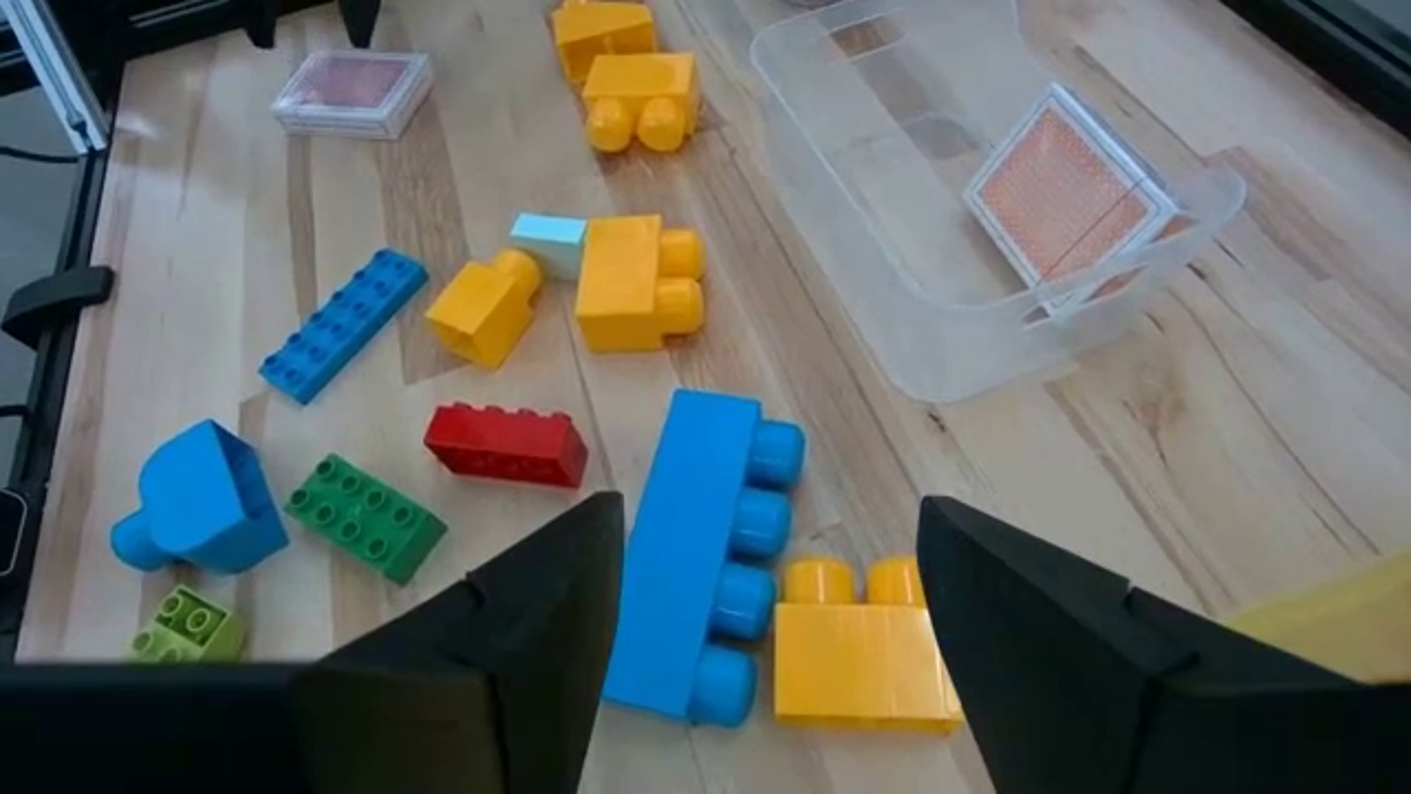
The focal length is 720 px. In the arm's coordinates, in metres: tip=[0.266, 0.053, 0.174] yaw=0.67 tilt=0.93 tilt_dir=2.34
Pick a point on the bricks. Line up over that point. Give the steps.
Bricks: pixel (706, 550)
Going straight down, the gripper lands at: (796, 706)
Gap right in the picture ≈ -0.030 m
Gap up in the picture ≈ 0.057 m
Picture right, in the arm's axes = (cos(yaw), sin(yaw)) = (cos(0.67), sin(0.67)) = (0.784, 0.621)
Picture up, in the arm's axes = (-sin(yaw), cos(yaw)) = (-0.621, 0.784)
Move = gap right × picture right + gap up × picture up = -0.030 × (0.784, 0.621) + 0.057 × (-0.621, 0.784) = (-0.059, 0.026) m
New position = tip + move = (0.266, 0.053) + (-0.059, 0.026) = (0.207, 0.079) m
Length of the move = √((-0.059)² + 0.026²) = 0.064 m
Lined up before moving (within 0.02 m)? 0.064 ≥ 0.02, so no
